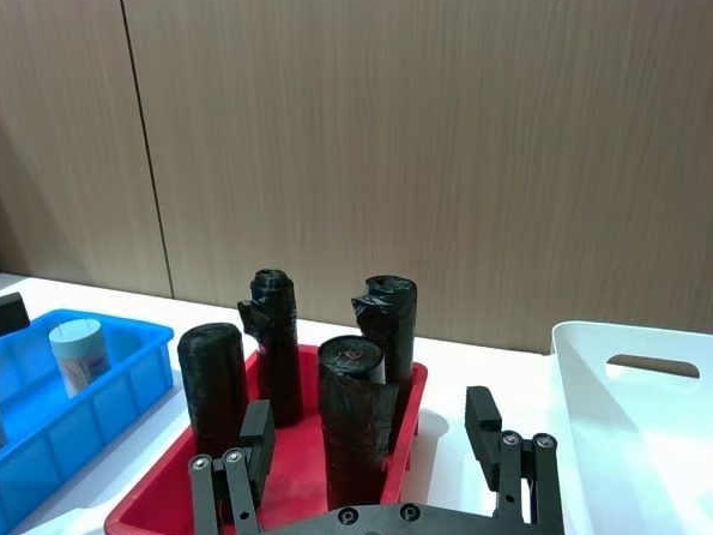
The camera sees the surface at <98, 371> at a depth of 51 centimeters.
Along the camera's viewing axis, the surface at <519, 101> is 51 centimeters out.
Seen from the camera, of the surface at <194, 354> and the surface at <48, 239> the further one is the surface at <48, 239>.
From the lens, the surface at <321, 368> is about 31 centimeters away.
The camera sees the surface at <49, 164> at a depth of 75 centimeters.
